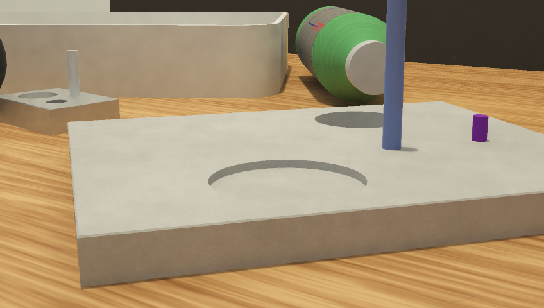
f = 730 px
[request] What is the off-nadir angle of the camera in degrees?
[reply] 76
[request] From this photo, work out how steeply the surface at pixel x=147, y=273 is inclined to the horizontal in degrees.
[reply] 90
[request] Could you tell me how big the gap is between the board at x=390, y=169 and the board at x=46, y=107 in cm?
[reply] 4
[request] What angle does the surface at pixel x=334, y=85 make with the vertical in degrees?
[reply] 39
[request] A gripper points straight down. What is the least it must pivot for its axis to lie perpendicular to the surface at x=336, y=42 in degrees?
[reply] 57
